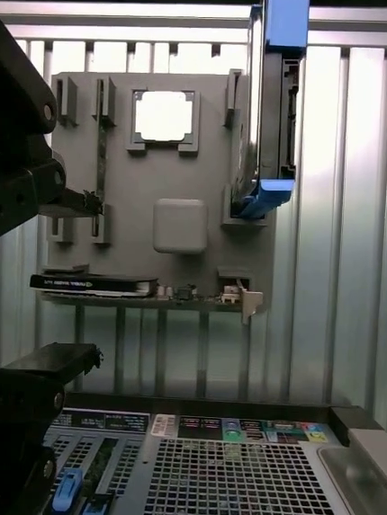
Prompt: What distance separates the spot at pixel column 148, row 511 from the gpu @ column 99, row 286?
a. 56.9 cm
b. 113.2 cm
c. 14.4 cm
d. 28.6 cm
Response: c.

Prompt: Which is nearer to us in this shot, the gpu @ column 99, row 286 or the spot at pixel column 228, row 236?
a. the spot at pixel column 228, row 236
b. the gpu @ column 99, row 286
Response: b.

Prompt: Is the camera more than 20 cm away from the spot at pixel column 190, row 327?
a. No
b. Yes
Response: b.

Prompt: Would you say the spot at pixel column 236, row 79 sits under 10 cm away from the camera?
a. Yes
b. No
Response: b.

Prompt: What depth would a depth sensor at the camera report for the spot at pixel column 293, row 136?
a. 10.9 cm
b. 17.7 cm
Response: b.

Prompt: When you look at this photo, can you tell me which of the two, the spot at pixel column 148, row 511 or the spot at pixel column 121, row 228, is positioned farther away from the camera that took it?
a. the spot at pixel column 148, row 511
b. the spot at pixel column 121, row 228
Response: b.

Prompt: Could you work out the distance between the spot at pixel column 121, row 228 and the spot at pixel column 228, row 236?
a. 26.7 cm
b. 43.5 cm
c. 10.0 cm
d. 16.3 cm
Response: c.

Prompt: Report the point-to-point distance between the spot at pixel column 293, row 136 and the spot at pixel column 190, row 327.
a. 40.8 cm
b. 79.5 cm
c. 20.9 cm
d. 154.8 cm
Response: c.

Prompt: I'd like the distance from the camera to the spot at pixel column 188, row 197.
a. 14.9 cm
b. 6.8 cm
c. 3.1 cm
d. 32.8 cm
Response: d.

